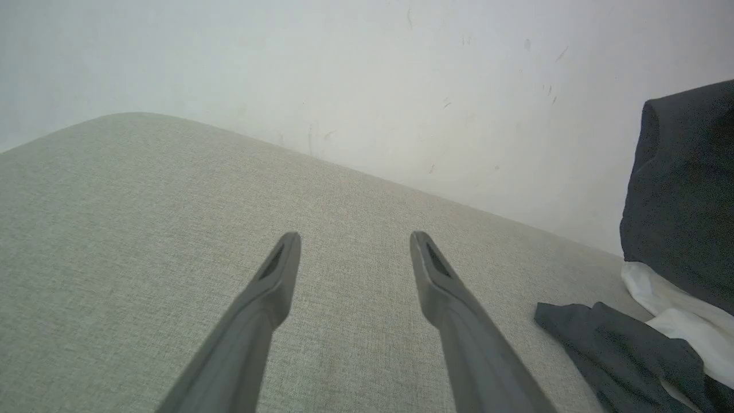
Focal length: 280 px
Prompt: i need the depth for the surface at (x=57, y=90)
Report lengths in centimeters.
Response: 56.1 cm.

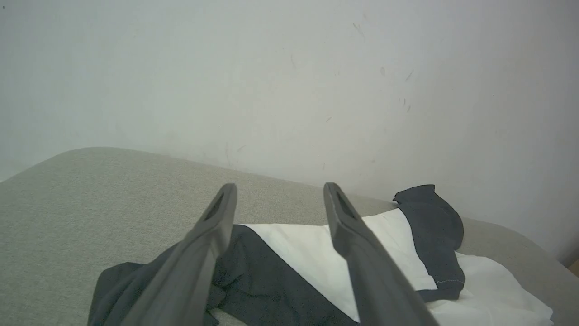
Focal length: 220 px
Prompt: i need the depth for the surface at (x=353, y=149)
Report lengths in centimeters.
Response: 58.6 cm.

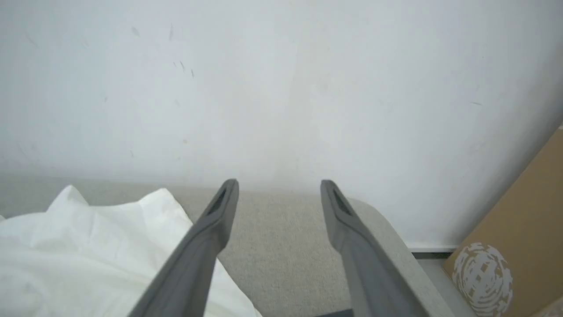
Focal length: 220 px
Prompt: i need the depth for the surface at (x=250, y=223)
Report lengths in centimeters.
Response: 36.0 cm.

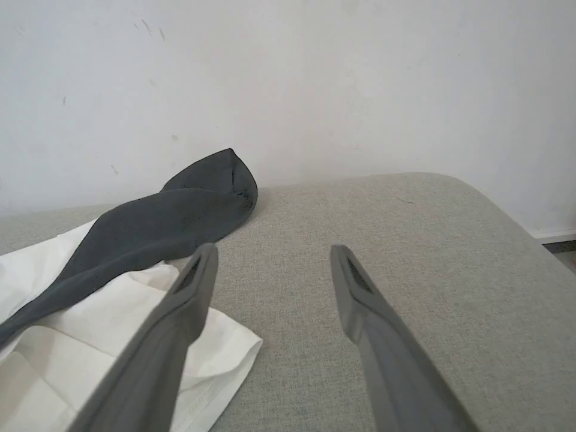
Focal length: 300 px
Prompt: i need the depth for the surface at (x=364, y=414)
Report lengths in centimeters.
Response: 19.2 cm.

